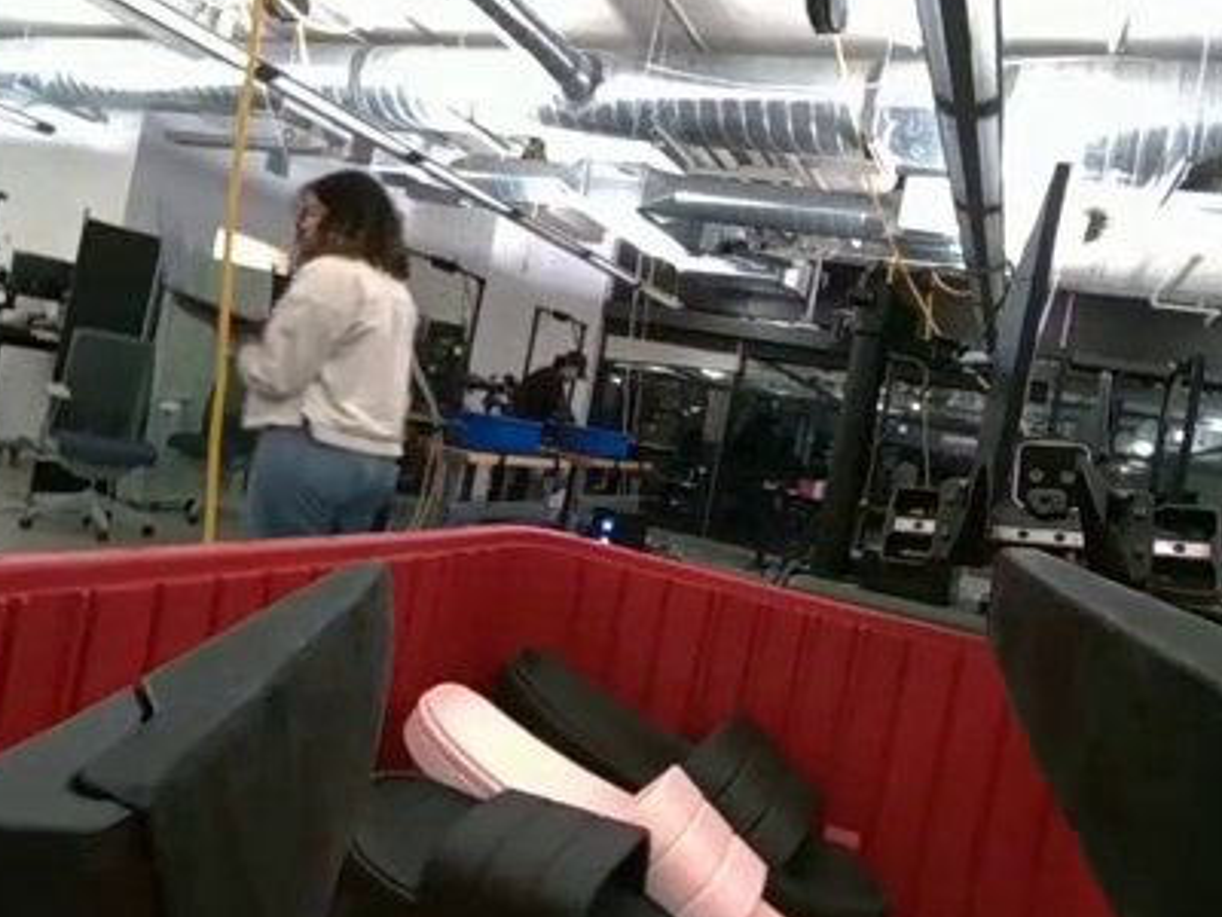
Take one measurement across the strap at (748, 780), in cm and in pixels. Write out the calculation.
True size ~ 7.6 cm
Endpoints: (709, 736), (802, 841)
Apparent size = sqrt((802 - 709)**2 + (841 - 736)**2) = 140 px
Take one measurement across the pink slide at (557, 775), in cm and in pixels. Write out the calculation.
True size ~ 19.4 cm
Endpoints: (426, 696), (761, 898)
Apparent size = sqrt((761 - 426)**2 + (898 - 696)**2) = 391 px
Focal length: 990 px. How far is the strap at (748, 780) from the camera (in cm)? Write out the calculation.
Distance from the camera = focal length * true size / apparent size = 990 * 7.6 / 140 = 53.7 cm
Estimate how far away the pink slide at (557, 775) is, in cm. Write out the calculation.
Distance from the camera = focal length * true size / apparent size = 990 * 19.4 / 391 = 49.1 cm
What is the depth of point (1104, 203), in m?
5.081
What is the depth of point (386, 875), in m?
0.377
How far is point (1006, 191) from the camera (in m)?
4.409
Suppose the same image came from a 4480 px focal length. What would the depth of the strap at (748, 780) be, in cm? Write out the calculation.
Distance from the camera = focal length * true size / apparent size = 4480 * 7.6 / 140 = 243.2 cm
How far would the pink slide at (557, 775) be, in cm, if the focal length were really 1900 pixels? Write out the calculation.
Distance from the camera = focal length * true size / apparent size = 1900 * 19.4 / 391 = 94.3 cm
